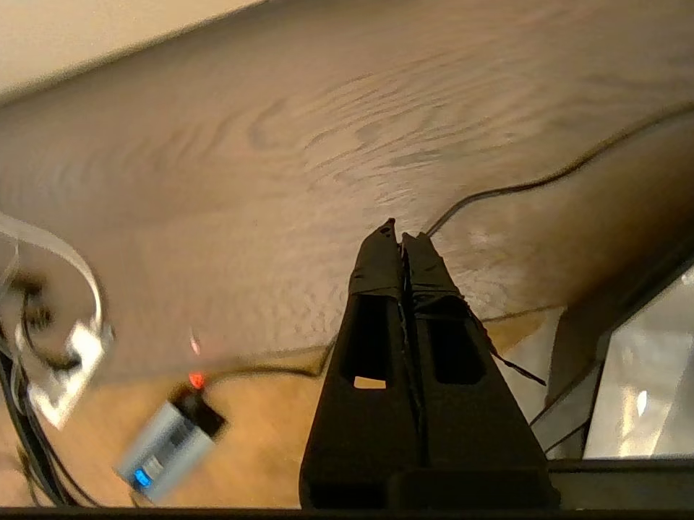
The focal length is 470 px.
Prompt: Tell me the distance from the camera to the spot at pixel <160, 200>.
Response: 29.7 in, roughly.

Prompt: Estimate the distance between the camera and the spot at pixel <387, 165>.
Response: The spot at pixel <387, 165> sits about 25.6 in away.

Prompt: Looking at this photo, what's the depth of the spot at pixel <654, 470>?
Response: I'd say 9.4 in.

Prompt: Camera-to-spot at pixel <8, 451> range?
Response: 39.6 in, roughly.

Prompt: Give an estimate of the distance between the spot at pixel <654, 470> and the spot at pixel <611, 335>.
Response: It's about 7.5 in.

Prompt: Guess how far the spot at pixel <628, 208> is from the lens.
Response: 23.3 in or so.

